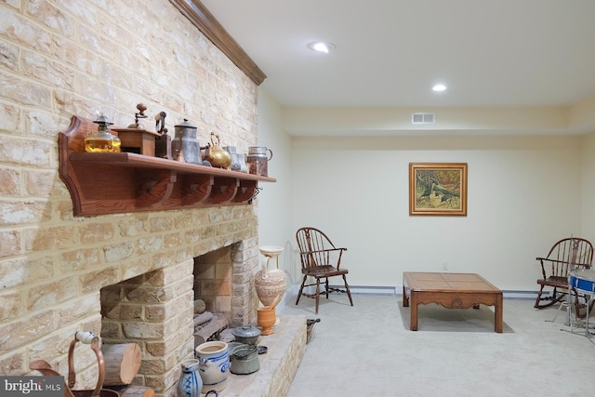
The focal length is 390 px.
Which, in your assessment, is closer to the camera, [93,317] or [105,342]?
[93,317]

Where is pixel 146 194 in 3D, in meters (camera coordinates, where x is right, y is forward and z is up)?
(-0.64, 1.63, 0.02)

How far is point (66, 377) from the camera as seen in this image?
127 cm

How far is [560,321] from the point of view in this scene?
4.32 m

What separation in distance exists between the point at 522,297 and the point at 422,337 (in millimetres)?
2364

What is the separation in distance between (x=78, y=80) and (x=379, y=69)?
2.59 metres

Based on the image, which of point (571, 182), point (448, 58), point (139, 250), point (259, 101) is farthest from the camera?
point (571, 182)

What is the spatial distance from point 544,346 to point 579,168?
2.90 meters

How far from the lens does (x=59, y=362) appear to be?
1.24 m

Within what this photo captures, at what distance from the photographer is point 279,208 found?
475 cm

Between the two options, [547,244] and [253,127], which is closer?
[253,127]

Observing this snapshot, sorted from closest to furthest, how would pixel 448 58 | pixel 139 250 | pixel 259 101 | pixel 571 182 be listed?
pixel 139 250
pixel 448 58
pixel 259 101
pixel 571 182

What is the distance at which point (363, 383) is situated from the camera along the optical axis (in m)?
2.93

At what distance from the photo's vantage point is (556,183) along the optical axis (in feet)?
17.4

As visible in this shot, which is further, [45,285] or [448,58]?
[448,58]

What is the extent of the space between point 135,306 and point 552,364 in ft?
10.9

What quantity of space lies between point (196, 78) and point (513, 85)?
312 centimetres

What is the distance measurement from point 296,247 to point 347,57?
3.18m

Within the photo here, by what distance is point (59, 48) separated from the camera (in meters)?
1.27

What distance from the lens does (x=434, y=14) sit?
2301mm

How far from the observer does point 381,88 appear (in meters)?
4.00

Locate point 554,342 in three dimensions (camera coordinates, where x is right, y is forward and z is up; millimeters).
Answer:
(2467, 3697, -1383)

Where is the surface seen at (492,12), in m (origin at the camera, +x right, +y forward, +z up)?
(1.14, 2.26, 1.09)
